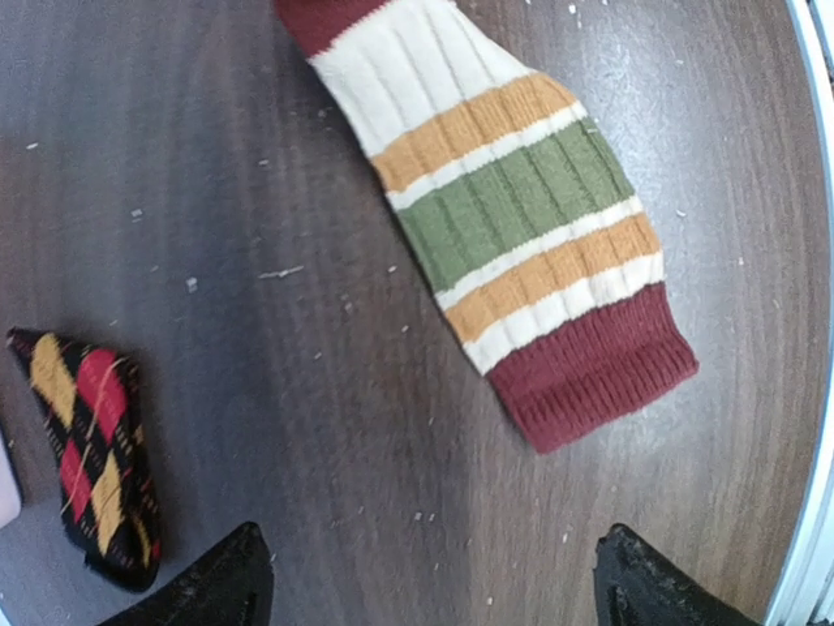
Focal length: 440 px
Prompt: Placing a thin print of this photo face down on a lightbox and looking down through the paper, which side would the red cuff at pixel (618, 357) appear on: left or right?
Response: left

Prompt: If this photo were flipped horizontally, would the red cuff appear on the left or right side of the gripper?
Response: left

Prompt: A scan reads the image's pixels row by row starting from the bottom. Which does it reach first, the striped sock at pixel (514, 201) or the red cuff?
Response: the red cuff

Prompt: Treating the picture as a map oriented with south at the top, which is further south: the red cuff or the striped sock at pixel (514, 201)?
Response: the striped sock

